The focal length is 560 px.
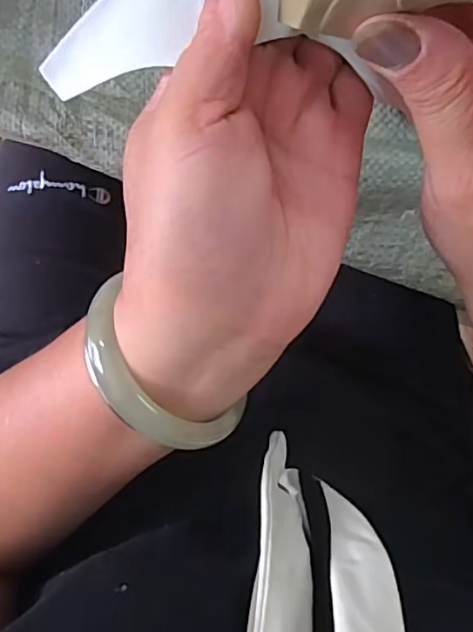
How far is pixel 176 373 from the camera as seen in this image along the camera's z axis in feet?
0.60

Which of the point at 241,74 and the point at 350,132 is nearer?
the point at 241,74

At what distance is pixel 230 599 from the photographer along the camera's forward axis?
19.3 centimetres

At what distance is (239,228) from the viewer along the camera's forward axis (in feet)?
0.52

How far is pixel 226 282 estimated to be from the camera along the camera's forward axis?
16.2 centimetres

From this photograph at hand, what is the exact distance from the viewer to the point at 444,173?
0.550 feet

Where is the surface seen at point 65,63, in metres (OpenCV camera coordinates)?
(-0.058, -0.086, 0.175)

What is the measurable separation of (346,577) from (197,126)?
0.15m

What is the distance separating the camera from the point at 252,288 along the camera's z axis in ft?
0.55

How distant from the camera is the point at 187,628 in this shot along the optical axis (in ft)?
0.60

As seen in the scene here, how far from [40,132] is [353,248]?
0.570 feet

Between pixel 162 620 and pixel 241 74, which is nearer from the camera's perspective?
pixel 241 74

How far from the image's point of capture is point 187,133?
5.97 inches

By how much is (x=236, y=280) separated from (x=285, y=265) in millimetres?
19

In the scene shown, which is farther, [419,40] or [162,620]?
[162,620]

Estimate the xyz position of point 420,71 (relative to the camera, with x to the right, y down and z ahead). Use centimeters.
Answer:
(4.9, -6.7, 15.3)

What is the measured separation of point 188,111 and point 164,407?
3.81 inches

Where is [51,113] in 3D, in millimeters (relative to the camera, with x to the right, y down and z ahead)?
(-94, -103, 264)

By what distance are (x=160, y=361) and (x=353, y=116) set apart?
4.10 inches

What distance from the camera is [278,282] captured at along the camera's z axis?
17.4 centimetres

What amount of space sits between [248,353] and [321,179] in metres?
0.06
